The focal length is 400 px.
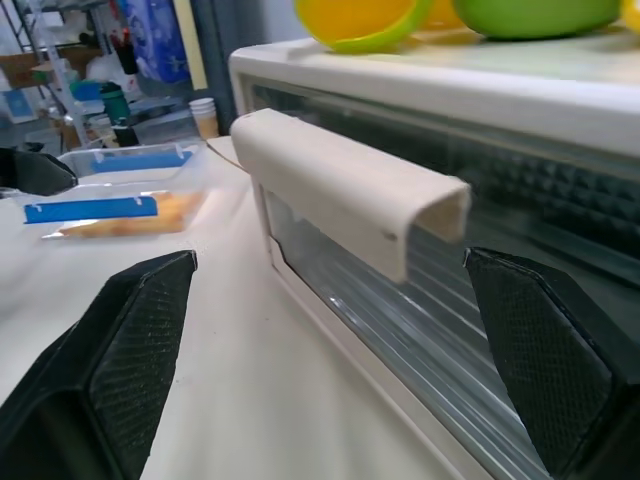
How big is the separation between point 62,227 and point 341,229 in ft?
1.507

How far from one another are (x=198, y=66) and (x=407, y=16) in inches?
35.30

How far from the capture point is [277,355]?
28.5 centimetres

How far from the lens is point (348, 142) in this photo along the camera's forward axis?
15.6 cm

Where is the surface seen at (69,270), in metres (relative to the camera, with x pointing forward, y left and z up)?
(0.418, 0.262, -0.034)

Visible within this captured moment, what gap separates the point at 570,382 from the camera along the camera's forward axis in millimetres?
62

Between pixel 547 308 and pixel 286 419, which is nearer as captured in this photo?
pixel 547 308

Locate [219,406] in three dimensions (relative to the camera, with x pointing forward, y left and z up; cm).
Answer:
(25.5, 6.2, -10.9)

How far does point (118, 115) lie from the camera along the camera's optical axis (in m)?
1.001

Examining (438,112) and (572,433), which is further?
(438,112)

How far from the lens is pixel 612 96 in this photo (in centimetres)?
8.5

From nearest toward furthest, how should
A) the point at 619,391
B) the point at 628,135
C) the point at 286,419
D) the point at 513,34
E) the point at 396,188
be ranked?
the point at 619,391 → the point at 628,135 → the point at 396,188 → the point at 513,34 → the point at 286,419

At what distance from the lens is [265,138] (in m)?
0.171

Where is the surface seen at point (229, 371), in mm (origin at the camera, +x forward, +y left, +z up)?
(279, 60, -94)

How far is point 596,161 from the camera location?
9.7 centimetres

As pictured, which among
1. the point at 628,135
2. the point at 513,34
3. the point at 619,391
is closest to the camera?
the point at 619,391

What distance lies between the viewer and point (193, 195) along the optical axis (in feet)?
1.588

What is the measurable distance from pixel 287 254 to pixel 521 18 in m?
0.202

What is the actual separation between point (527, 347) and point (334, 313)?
175 millimetres

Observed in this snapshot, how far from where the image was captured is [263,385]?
0.870ft

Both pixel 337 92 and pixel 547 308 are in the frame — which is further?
pixel 337 92
